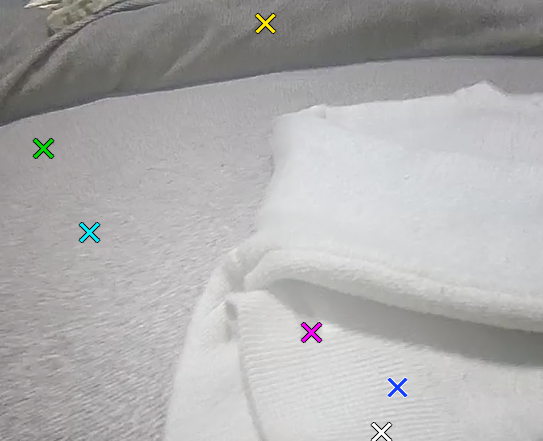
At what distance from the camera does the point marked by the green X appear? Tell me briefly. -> Roughly 529 millimeters from the viewpoint.
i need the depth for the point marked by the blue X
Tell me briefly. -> The camera is 130 millimeters from the point marked by the blue X.
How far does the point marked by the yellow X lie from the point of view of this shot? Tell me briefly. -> About 695 millimeters.
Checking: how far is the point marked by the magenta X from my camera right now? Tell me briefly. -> The depth is 144 millimeters.
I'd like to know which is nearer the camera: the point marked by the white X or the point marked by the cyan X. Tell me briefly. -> the point marked by the white X
